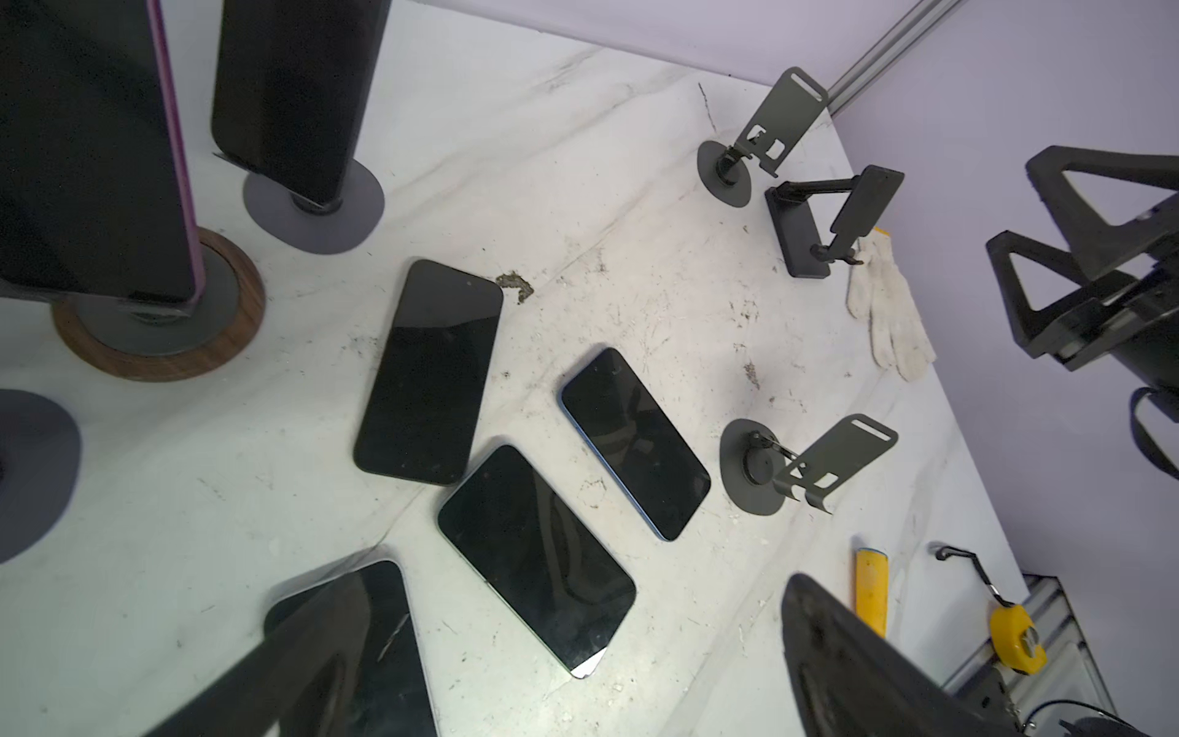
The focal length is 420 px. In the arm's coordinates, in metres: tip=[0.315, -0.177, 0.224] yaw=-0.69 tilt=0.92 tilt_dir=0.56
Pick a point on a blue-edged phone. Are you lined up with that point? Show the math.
Blue-edged phone: at (608, 403)
Where the gripper would land if lowered vertically: (452, 565)
Error right in the picture: about 0.110 m
Error up in the picture: about 0.110 m
Picture right, in the arm's axes = (cos(yaw), sin(yaw)) = (cos(-0.69), sin(-0.69)) = (0.771, -0.637)
Picture up, in the arm's axes = (-sin(yaw), cos(yaw)) = (0.637, 0.771)
Move = error right * picture right + error up * picture up = 0.110 * (0.771, -0.637) + 0.110 * (0.637, 0.771) = (0.155, 0.015) m
New position = tip + move = (0.315, -0.177) + (0.155, 0.015) = (0.470, -0.162) m
Length of the move = sqrt(0.155^2 + 0.015^2) = 0.156 m
Lined up (within 0.02 m)? 0.156 >= 0.02, so no
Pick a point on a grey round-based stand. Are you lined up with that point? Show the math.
Grey round-based stand: at (329, 231)
Where the gripper would land if lowered vertically: (452, 565)
Error right in the picture: about -0.108 m
Error up in the picture: about 0.206 m
Picture right, in the arm's axes = (cos(yaw), sin(yaw)) = (cos(-0.69), sin(-0.69)) = (0.771, -0.637)
Picture up, in the arm's axes = (-sin(yaw), cos(yaw)) = (0.637, 0.771)
Move = error right * picture right + error up * picture up = -0.108 * (0.771, -0.637) + 0.206 * (0.637, 0.771) = (0.048, 0.228) m
New position = tip + move = (0.315, -0.177) + (0.048, 0.228) = (0.363, 0.051) m
Length of the move = sqrt(0.048^2 + 0.228^2) = 0.233 m
Lined up (within 0.02 m)? 0.233 >= 0.02, so no
